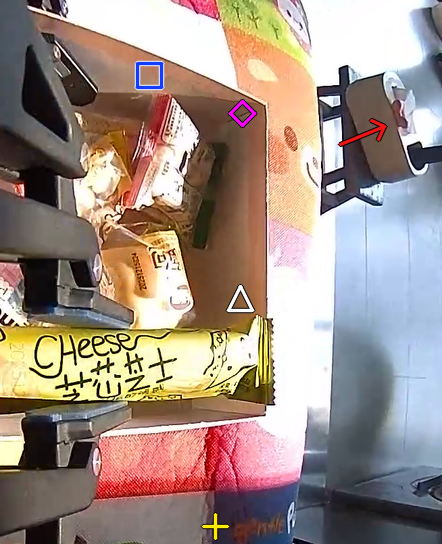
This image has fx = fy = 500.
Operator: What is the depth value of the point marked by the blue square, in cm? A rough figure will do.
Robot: Somewhere near 28 cm.
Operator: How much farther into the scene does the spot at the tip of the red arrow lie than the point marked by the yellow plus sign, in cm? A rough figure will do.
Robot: 69 cm behind.
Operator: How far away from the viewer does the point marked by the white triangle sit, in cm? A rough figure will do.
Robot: Close to 30 cm.
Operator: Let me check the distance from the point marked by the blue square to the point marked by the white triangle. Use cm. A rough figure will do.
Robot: Close to 14 cm.
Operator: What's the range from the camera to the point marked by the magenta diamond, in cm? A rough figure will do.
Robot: Roughly 32 cm from the viewpoint.
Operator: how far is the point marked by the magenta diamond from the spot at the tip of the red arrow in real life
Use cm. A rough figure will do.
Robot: 80 cm
